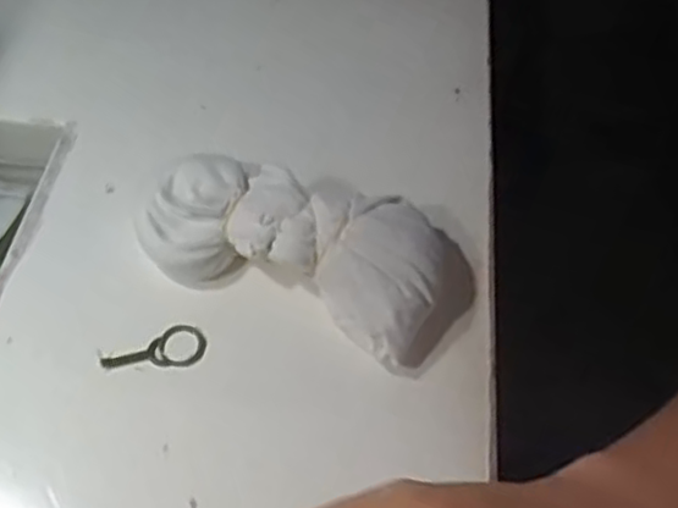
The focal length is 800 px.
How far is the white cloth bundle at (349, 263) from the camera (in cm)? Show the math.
Opposite edges: (157, 184), (463, 312)
Actual size ≈ 17.0 cm
Apparent size = √((463 − 157)² + (312 − 184)²) = 332 px
Distance = focal length × actual size / apparent size = 800 × 17.0 / 332 = 41.0 cm
